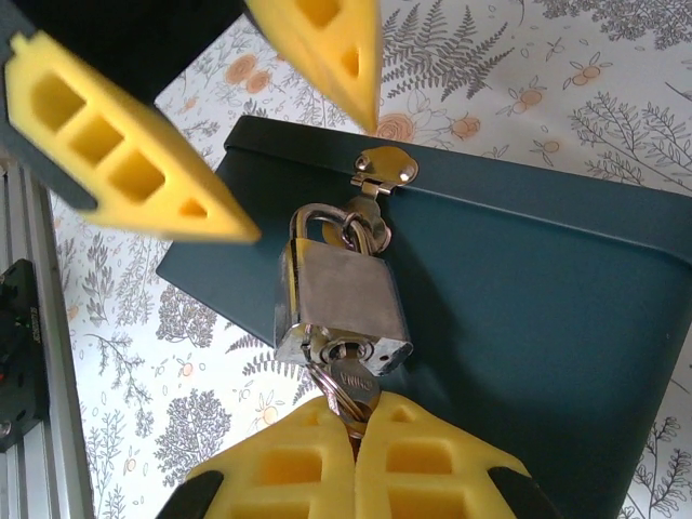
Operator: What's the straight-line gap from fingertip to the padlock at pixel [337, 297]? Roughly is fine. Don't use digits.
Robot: Three centimetres
